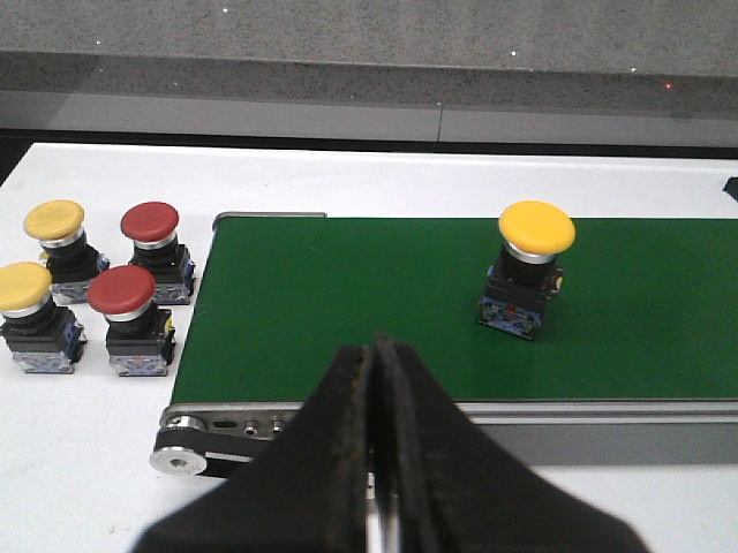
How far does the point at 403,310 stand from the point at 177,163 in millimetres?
325

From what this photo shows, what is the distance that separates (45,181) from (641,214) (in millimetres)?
554

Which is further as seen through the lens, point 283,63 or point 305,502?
point 283,63

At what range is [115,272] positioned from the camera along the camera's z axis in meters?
0.35

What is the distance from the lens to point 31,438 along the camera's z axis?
1.136ft

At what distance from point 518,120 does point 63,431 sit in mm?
470

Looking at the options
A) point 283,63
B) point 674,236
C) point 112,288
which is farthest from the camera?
point 283,63

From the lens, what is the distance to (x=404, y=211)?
521 millimetres

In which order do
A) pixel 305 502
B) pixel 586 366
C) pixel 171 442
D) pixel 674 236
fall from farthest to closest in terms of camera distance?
pixel 674 236 > pixel 586 366 > pixel 171 442 > pixel 305 502

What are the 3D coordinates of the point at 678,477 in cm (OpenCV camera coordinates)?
(18.5, 13.6, 34.1)

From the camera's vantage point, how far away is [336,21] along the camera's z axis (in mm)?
585

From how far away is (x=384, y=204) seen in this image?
0.53m

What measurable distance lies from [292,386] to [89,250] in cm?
20.9

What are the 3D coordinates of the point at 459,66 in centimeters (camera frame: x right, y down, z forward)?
(8.2, -17.0, 52.2)

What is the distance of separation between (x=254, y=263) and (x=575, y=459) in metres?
0.23

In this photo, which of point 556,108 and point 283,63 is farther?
point 556,108

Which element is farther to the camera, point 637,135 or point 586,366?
point 637,135

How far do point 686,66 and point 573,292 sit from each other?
31.6 centimetres

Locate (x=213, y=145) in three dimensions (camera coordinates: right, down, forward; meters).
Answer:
(-0.162, -0.110, 0.590)

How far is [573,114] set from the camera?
564 mm

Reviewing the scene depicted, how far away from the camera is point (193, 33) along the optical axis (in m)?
0.55

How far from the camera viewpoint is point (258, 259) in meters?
0.37

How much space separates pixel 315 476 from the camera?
2.69 inches
